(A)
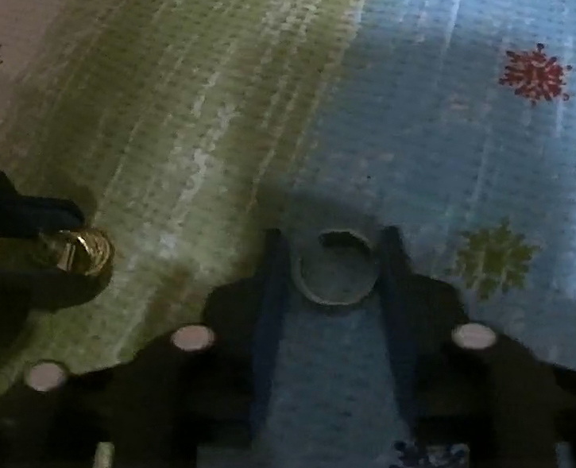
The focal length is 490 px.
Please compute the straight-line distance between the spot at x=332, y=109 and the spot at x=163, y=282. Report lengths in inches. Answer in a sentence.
Taking depth into account, the spot at x=332, y=109 and the spot at x=163, y=282 are 2.5 in apart.
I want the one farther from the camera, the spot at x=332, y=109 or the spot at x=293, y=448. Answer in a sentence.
Between the spot at x=293, y=448 and the spot at x=332, y=109, the one that lies farther from the camera is the spot at x=332, y=109.
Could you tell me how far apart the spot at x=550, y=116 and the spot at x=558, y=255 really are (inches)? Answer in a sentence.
Going straight from the spot at x=550, y=116 to the spot at x=558, y=255 covers 1.6 in.
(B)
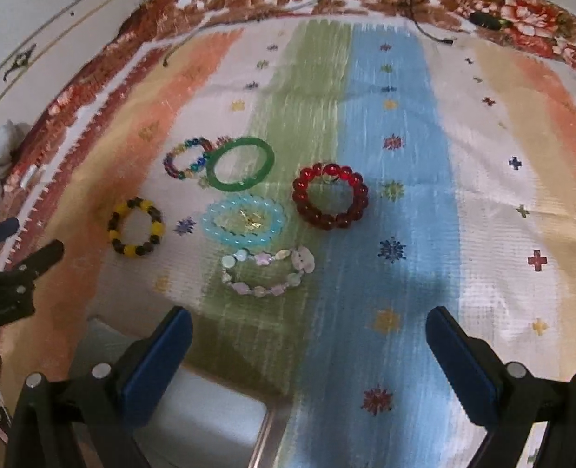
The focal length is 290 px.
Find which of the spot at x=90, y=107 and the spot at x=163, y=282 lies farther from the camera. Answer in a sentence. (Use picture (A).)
For the spot at x=90, y=107 versus the spot at x=163, y=282, the deeper object is the spot at x=90, y=107.
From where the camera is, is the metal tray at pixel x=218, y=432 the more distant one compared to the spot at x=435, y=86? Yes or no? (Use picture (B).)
no
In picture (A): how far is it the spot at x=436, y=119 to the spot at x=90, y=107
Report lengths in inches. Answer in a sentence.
The straight-line distance between the spot at x=436, y=119 and the spot at x=90, y=107 is 4.1 in.
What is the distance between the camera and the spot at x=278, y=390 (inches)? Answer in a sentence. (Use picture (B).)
The range from the camera to the spot at x=278, y=390 is 7.2 in.
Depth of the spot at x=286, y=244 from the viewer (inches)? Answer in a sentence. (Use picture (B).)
The distance from the camera to the spot at x=286, y=244 is 9.4 in.
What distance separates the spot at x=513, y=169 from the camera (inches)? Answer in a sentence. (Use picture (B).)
The distance between the lens and the spot at x=513, y=169 is 8.9 in.
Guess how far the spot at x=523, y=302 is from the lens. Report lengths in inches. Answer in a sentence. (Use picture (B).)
By my estimate, the spot at x=523, y=302 is 6.7 in from the camera.
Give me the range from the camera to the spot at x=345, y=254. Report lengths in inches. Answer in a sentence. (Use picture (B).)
From the lens, the spot at x=345, y=254 is about 8.8 in away.
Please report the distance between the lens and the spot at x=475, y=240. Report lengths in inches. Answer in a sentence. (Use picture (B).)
By my estimate, the spot at x=475, y=240 is 8.0 in from the camera.
